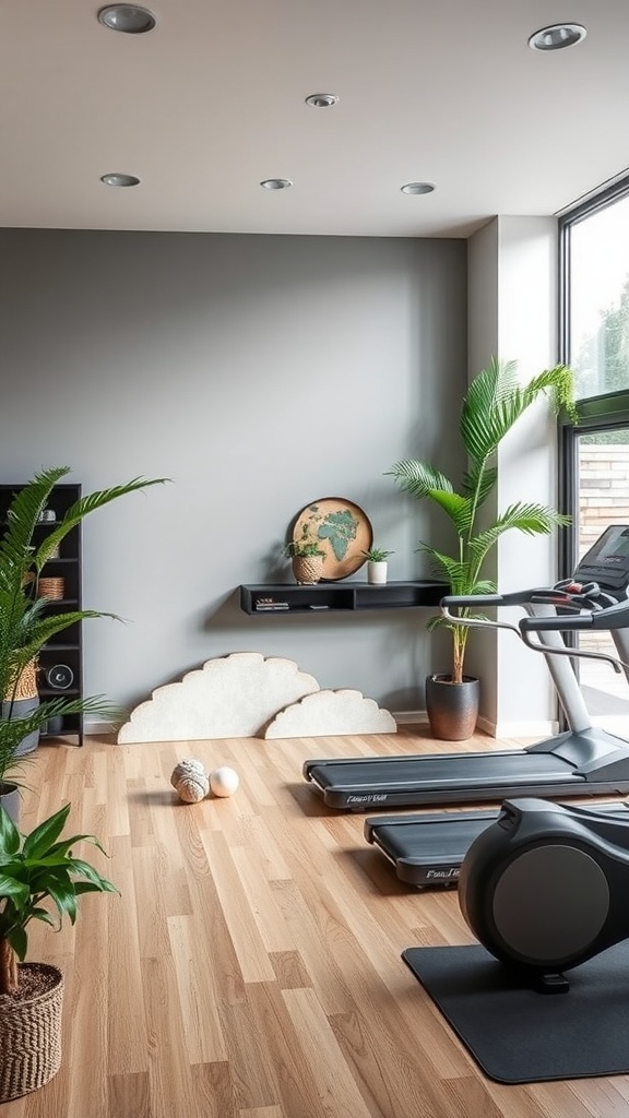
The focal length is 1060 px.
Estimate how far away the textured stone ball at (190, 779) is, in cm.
474.2
